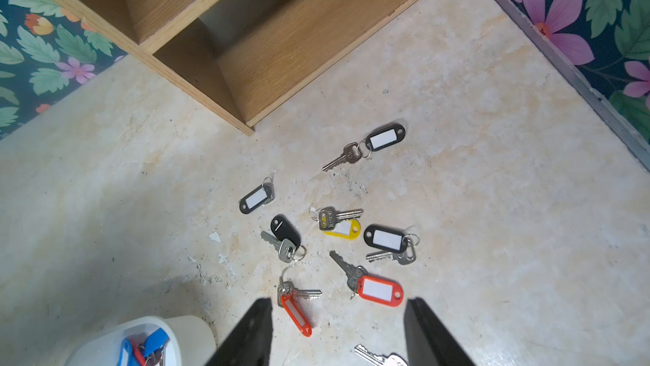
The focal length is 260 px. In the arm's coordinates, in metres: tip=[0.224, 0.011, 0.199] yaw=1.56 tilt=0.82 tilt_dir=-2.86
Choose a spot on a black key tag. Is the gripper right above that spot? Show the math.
Black key tag: at (389, 239)
Going straight down, the gripper lands at: (383, 276)
Error right in the image ≈ 0.009 m
Error up in the image ≈ 0.035 m
Image right, in the arm's axes = (cos(yaw), sin(yaw)) = (cos(1.56), sin(1.56)) = (0.011, 1.000)
Image up, in the arm's axes = (-sin(yaw), cos(yaw)) = (-1.000, 0.011)
Move = error right × image right + error up × image up = 0.009 × (0.011, 1.000) + 0.035 × (-1.000, 0.011) = (-0.035, 0.009) m
Target = tip + move = (0.224, 0.011) + (-0.035, 0.009) = (0.189, 0.020) m
Distance to move = √((-0.035)² + 0.009²) = 0.036 m
Lined up (within 0.02 m)? 0.036 ≥ 0.02, so no
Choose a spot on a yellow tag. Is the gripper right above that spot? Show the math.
Yellow tag: at (346, 230)
Going straight down, the gripper lands at: (383, 276)
Error right in the image ≈ -0.038 m
Error up in the image ≈ 0.046 m
Image right, in the arm's axes = (cos(yaw), sin(yaw)) = (cos(1.56), sin(1.56)) = (0.011, 1.000)
Image up, in the arm's axes = (-sin(yaw), cos(yaw)) = (-1.000, 0.011)
Move = error right × image right + error up × image up = -0.038 × (0.011, 1.000) + 0.046 × (-1.000, 0.011) = (-0.046, -0.037) m
Target = tip + move = (0.224, 0.011) + (-0.046, -0.037) = (0.178, -0.026) m
Distance to move = √((-0.046)² + (-0.037)²) = 0.059 m
Lined up (within 0.02 m)? 0.059 ≥ 0.02, so no
